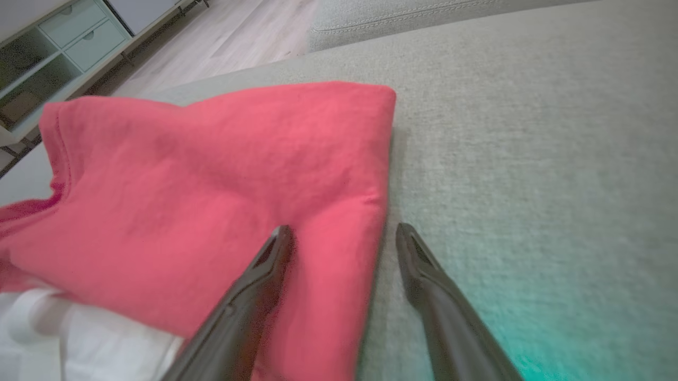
Quick one: depth of pixel (357, 214)?
9.3cm.

What distance is pixel (145, 142) from the camera at?
12.6cm.

Is pixel (135, 125) nearer than 27cm to the camera or not?
Yes.

